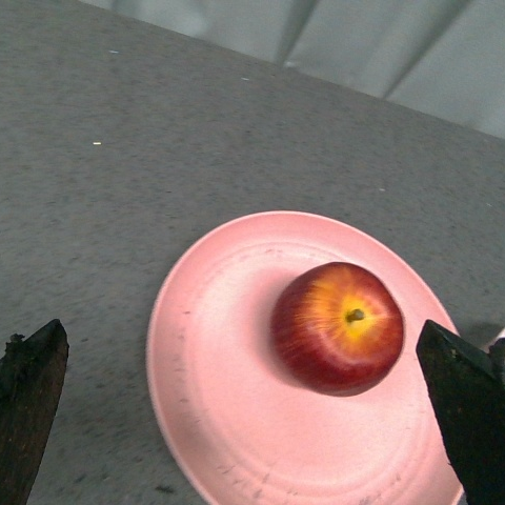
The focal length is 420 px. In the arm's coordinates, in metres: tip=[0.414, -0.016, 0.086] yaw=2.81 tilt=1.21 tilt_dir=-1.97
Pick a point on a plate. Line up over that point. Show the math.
Plate: at (251, 437)
Where the gripper would land: (152, 486)
Gap right in the image ≈ 0.060 m
Gap up in the image ≈ 0.029 m
Image right, in the arm's axes = (cos(yaw), sin(yaw)) = (cos(2.81), sin(2.81)) = (-0.946, 0.326)
Image up, in the arm's axes = (-sin(yaw), cos(yaw)) = (-0.326, -0.946)
Move = gap right * image right + gap up * image up = 0.060 * (-0.946, 0.326) + 0.029 * (-0.326, -0.946) = (-0.066, -0.008) m
Goal = tip + move = (0.414, -0.016) + (-0.066, -0.008) = (0.348, -0.024) m
Length of the move = sqrt((-0.066)^2 + (-0.008)^2) = 0.066 m
Already lined up (within 0.02 m)? 0.066 >= 0.02, so no
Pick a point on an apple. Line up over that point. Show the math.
Apple: at (338, 323)
Where the gripper would land: (152, 486)
Gap right in the image ≈ 0.090 m
Gap up in the image ≈ 0.071 m
Image right, in the arm's axes = (cos(yaw), sin(yaw)) = (cos(2.81), sin(2.81)) = (-0.946, 0.326)
Image up, in the arm's axes = (-sin(yaw), cos(yaw)) = (-0.326, -0.946)
Move = gap right * image right + gap up * image up = 0.090 * (-0.946, 0.326) + 0.071 * (-0.326, -0.946) = (-0.108, -0.038) m
Goal = tip + move = (0.414, -0.016) + (-0.108, -0.038) = (0.306, -0.054) m
Length of the move = sqrt((-0.108)^2 + (-0.038)^2) = 0.114 m
Already lined up (within 0.02 m)? 0.114 >= 0.02, so no
